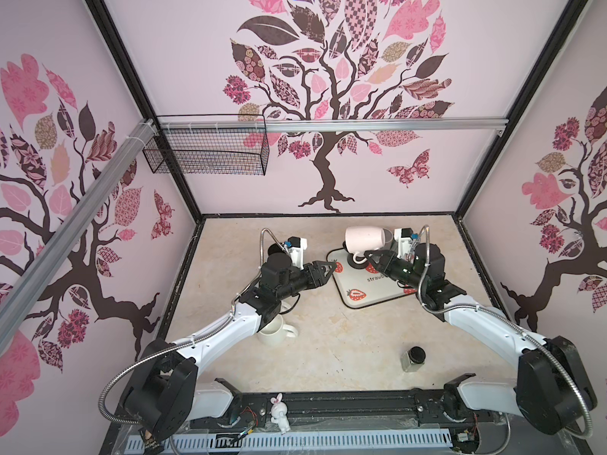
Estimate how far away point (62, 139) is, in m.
0.60
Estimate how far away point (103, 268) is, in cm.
72.4
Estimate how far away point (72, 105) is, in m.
0.63
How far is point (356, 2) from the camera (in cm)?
70.4
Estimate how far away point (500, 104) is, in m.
0.93
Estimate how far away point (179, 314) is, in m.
0.94
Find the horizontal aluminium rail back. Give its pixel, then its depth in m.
(492, 124), 0.944 m
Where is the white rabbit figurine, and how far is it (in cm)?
(279, 409), 73.4 cm
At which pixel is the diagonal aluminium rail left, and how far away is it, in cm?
(21, 289), 50.1 cm
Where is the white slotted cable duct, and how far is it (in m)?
(439, 435), 0.722 m
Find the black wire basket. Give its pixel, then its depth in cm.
(246, 153), 83.0 cm
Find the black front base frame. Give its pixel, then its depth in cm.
(413, 412), 76.0 cm
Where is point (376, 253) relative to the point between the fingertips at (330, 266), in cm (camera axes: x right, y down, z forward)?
13.0, -3.8, -1.3
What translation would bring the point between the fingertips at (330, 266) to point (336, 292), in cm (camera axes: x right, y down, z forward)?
3.2, 11.1, 18.2
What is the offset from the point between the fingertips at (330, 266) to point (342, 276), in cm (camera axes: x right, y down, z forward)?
5.7, 6.0, 24.8
